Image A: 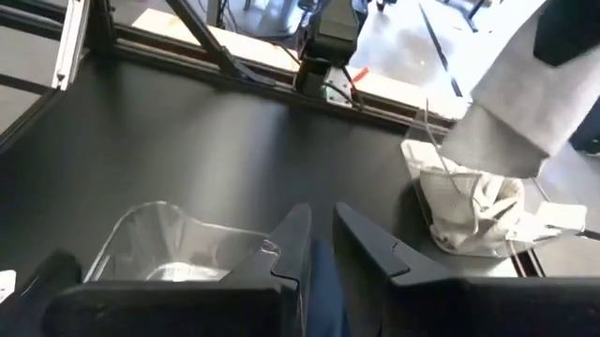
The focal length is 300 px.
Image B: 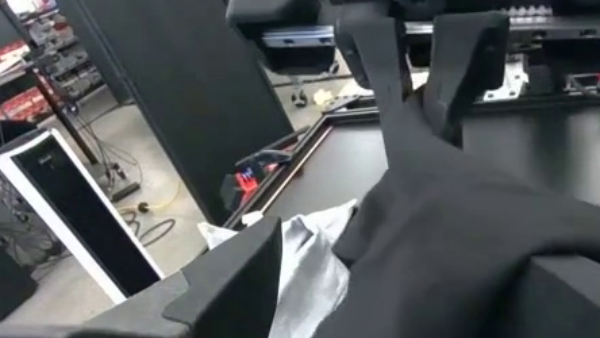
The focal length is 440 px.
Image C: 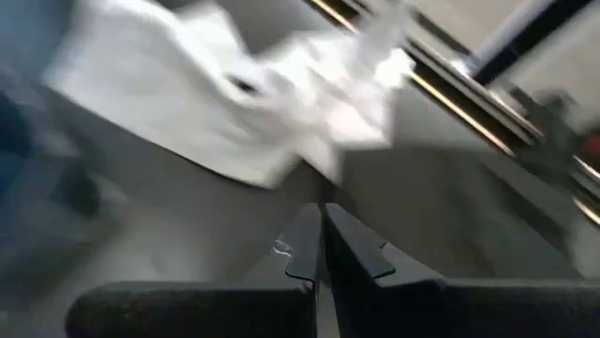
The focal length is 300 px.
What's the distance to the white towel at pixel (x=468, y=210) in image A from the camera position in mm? 395 mm
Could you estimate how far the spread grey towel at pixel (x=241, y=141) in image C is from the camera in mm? 258 mm
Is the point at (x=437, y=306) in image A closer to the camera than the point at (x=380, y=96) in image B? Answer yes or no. yes
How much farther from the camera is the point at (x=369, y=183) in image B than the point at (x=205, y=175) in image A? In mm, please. 187 mm
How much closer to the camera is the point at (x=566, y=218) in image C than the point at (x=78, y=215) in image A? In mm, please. 81 mm
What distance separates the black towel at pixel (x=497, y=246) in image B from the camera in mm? 83 mm
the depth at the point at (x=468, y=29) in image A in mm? 3704 mm
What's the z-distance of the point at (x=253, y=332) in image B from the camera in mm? 85 mm
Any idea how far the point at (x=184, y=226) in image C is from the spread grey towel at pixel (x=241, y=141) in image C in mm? 84 mm
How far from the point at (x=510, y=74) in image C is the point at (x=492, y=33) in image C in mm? 552 mm
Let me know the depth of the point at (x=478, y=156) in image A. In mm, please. 270 mm
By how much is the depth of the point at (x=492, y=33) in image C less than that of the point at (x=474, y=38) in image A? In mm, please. 2058 mm
